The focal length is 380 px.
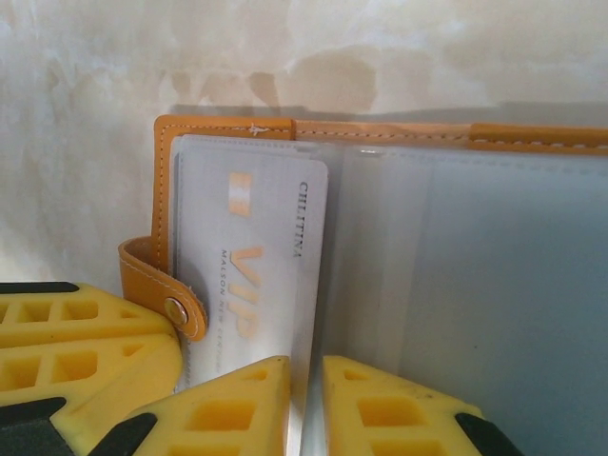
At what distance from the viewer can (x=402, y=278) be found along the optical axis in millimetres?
79

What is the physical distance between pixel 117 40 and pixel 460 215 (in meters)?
0.14

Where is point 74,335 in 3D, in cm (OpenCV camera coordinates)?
(-6.6, 3.1, 10.7)

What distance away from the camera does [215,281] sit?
109 mm

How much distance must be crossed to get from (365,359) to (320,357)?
0.042 feet

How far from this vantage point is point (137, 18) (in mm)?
136

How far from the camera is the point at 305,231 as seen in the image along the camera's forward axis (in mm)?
87

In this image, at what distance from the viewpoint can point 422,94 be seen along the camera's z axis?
0.08 meters

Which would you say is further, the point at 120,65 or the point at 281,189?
the point at 120,65

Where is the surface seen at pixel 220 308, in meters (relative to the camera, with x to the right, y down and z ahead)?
(-0.024, 0.023, 0.108)

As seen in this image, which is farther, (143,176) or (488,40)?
(143,176)

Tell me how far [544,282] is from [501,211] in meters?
0.01

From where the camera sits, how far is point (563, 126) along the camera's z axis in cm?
6.6

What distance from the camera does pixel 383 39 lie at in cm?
8.5

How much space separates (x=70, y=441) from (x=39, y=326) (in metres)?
0.04

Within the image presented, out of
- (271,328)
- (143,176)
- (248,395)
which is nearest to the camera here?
(248,395)

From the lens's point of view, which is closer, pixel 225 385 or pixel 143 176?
pixel 225 385

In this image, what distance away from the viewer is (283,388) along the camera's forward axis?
78 mm

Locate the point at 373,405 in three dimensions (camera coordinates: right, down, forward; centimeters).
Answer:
(1.3, 3.4, 7.0)

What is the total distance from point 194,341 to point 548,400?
3.68 inches

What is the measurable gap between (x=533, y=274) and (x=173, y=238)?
3.92 inches

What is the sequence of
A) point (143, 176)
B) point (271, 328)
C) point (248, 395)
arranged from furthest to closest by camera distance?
point (143, 176) → point (271, 328) → point (248, 395)

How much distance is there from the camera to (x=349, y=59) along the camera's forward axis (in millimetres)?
90
